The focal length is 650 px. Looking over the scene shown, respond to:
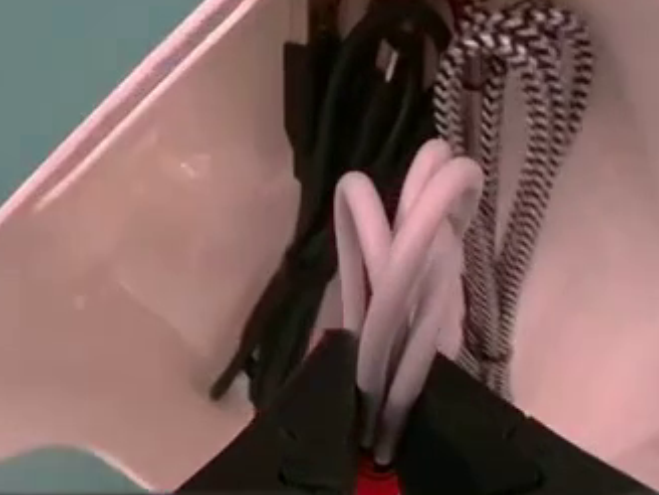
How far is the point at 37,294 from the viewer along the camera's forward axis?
0.548 ft

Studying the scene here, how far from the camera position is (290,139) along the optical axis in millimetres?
165

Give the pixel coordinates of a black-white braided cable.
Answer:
(511,119)

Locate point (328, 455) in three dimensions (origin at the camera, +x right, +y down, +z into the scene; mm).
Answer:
(0, 21, 65)

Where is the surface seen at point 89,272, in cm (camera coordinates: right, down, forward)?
(-6.7, 0.7, 17.9)

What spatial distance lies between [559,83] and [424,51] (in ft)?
0.132

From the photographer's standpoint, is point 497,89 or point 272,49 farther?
point 272,49

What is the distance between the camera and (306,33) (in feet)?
0.517

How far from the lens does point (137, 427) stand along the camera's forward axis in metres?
0.182

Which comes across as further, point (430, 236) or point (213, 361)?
point (213, 361)

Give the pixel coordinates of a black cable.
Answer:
[330, 180]

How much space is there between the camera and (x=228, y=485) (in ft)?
0.191

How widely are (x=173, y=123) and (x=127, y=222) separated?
0.031 m

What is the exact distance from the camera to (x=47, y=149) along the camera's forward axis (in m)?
0.189

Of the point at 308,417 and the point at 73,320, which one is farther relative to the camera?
the point at 73,320

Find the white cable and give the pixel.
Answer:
(404, 272)

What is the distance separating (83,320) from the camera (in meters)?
0.178

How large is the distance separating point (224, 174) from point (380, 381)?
0.102m

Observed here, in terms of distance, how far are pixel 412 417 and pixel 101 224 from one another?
0.123 metres

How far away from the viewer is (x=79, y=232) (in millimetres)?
175
